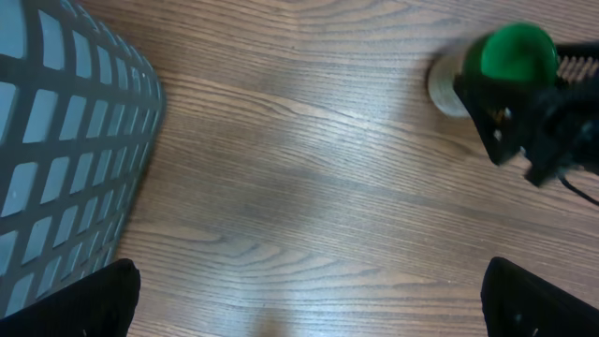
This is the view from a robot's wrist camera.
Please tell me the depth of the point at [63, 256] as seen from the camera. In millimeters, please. 199 millimeters
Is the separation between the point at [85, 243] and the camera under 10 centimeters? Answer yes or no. No
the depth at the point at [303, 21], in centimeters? 31.3 centimeters
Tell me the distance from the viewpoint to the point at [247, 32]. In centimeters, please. 31.4 centimeters
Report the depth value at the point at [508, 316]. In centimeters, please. 8.0 centimeters
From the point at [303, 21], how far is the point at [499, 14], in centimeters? 20.5 centimeters
